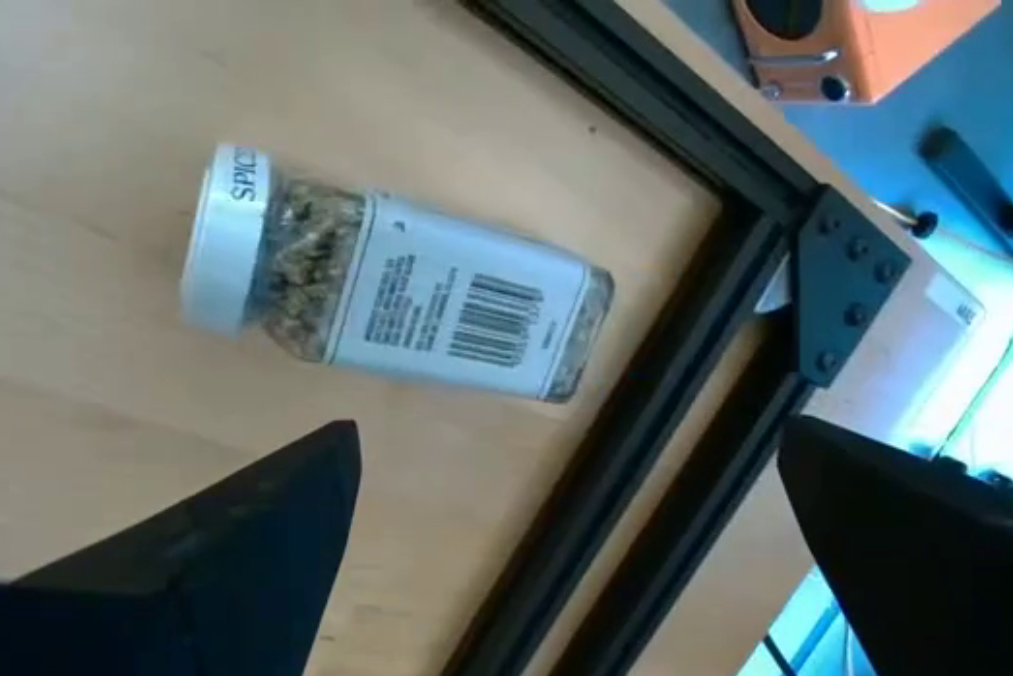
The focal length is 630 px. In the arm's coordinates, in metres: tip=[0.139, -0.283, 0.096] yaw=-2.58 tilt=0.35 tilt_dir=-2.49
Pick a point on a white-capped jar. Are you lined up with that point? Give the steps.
White-capped jar: pixel (394, 301)
Spot straight below the gripper: (466, 350)
Offset right in the image ~ -0.019 m
Offset up in the image ~ 0.015 m
Image right, in the arm's axes = (cos(yaw), sin(yaw)) = (cos(-2.58), sin(-2.58)) = (-0.846, -0.533)
Image up, in the arm's axes = (-sin(yaw), cos(yaw)) = (0.533, -0.846)
Move = offset right * image right + offset up * image up = -0.019 * (-0.846, -0.533) + 0.015 * (0.533, -0.846) = (0.024, -0.003) m
Target = tip + move = (0.139, -0.283) + (0.024, -0.003) = (0.163, -0.286) m
Length of the move = sqrt(0.024**2 + (-0.003)**2) = 0.024 m
Lined up (within 0.02 m)? 0.024 >= 0.02, so no
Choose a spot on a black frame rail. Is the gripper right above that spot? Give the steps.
Black frame rail: pixel (669, 508)
Spot straight below the gripper: (466, 350)
Offset right in the image ~ 0.099 m
Offset up in the image ~ -0.096 m
Image right, in the arm's axes = (cos(yaw), sin(yaw)) = (cos(-2.58), sin(-2.58)) = (-0.846, -0.533)
Image up, in the arm's axes = (-sin(yaw), cos(yaw)) = (0.533, -0.846)
Move = offset right * image right + offset up * image up = 0.099 * (-0.846, -0.533) + (-0.096) * (0.533, -0.846) = (-0.135, 0.028) m
Target = tip + move = (0.139, -0.283) + (-0.135, 0.028) = (0.004, -0.255) m
Length of the move = sqrt((-0.135)**2 + 0.028**2) = 0.138 m
Lined up (within 0.02 m)? 0.138 >= 0.02, so no
